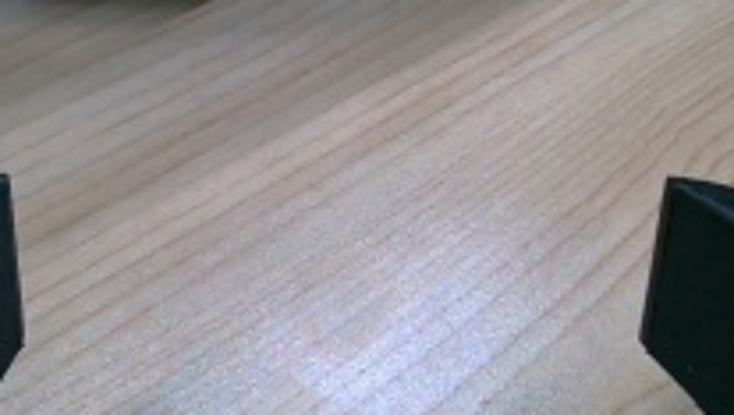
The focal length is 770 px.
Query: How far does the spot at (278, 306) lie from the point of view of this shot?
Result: 171 mm
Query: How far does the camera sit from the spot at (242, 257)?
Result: 179 mm
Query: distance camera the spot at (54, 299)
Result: 168 mm
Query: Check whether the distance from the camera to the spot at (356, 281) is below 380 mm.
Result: Yes
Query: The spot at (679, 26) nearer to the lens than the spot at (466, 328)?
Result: No
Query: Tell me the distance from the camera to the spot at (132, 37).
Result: 220 mm
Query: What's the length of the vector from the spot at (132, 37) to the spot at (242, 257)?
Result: 85 mm
